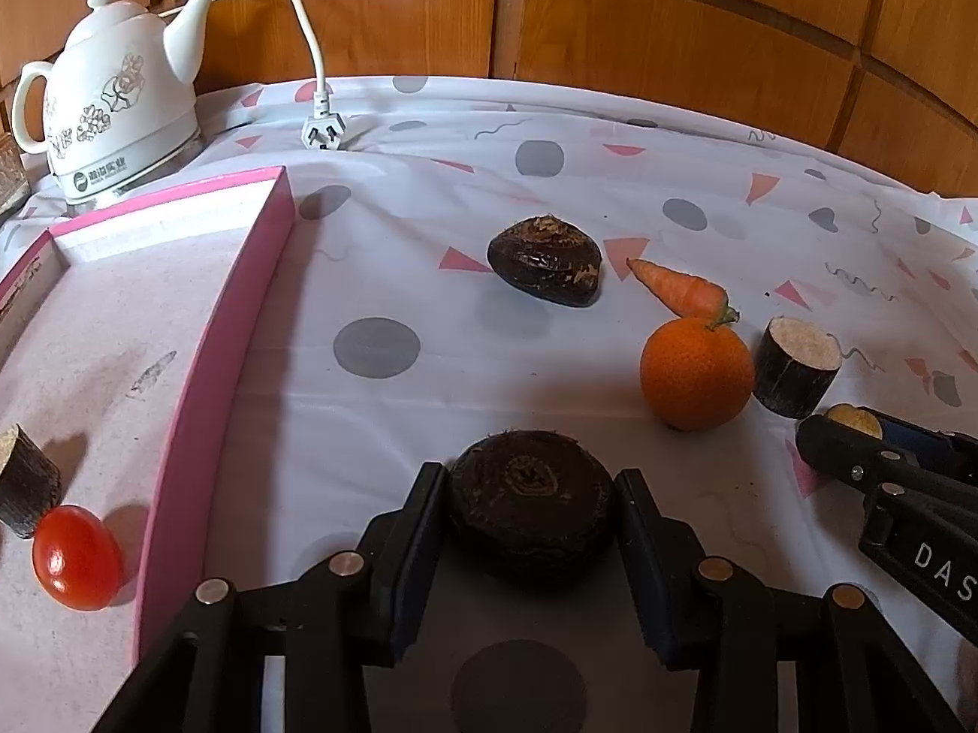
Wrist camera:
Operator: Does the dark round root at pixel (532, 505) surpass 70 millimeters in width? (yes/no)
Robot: no
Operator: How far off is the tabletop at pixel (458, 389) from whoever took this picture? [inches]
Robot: Around 5.9 inches.
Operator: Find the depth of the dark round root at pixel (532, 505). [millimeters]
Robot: Around 103 millimeters.
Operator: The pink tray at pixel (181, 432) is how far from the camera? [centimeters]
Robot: 9.0 centimeters.
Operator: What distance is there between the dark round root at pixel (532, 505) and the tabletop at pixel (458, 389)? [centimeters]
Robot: About 5.8 centimeters, straight-line.
